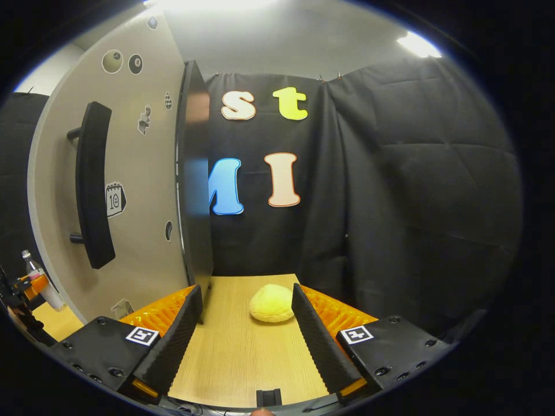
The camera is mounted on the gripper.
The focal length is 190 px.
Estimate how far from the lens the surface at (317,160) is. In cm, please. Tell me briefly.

The distance between the lens and the surface at (317,160) is 89.5 centimetres.

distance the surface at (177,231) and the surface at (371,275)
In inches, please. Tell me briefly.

Measured point to point, the surface at (177,231) and the surface at (371,275) are 33.4 inches apart.

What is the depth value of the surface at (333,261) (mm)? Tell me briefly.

The camera is separated from the surface at (333,261) by 934 millimetres.

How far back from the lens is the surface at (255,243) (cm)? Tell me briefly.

Measured from the camera, the surface at (255,243) is 87.8 centimetres away.

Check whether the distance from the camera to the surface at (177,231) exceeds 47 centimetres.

Nope

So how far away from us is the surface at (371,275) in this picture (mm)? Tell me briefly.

Along the camera's viewing axis, the surface at (371,275) is 756 millimetres out.

